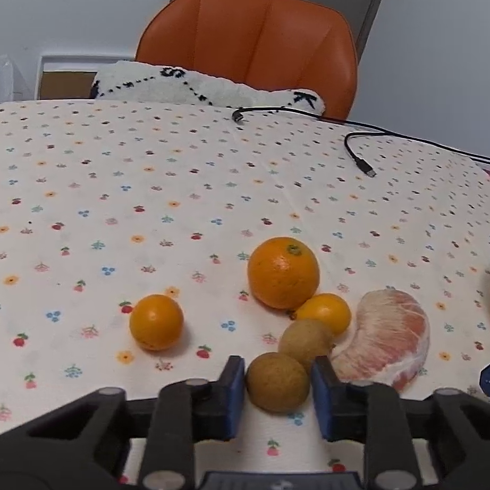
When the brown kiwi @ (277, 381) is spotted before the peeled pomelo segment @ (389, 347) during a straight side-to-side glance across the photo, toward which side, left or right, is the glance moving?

right

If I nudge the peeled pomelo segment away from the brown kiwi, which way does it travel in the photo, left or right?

right

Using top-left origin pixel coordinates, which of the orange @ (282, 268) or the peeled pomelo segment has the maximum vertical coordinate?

the peeled pomelo segment

